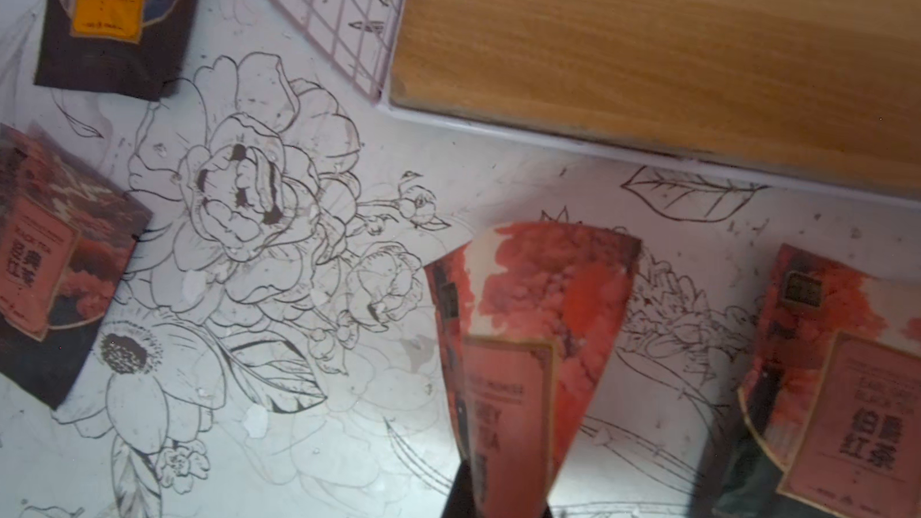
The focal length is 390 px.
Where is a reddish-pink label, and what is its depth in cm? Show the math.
Position in the image: (859, 470)
Edge pixels: (843, 517), (906, 353)
Span in the image = sqrt((906 - 843)**2 + (517 - 353)**2) = 176 px
True span ~ 5.0 cm
Distance = focal length * true span / span in the image = 390 * 5.0 / 176 = 11.1 cm
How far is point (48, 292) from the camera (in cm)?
16.1
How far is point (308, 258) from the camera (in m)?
0.149
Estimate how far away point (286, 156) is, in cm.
15.1
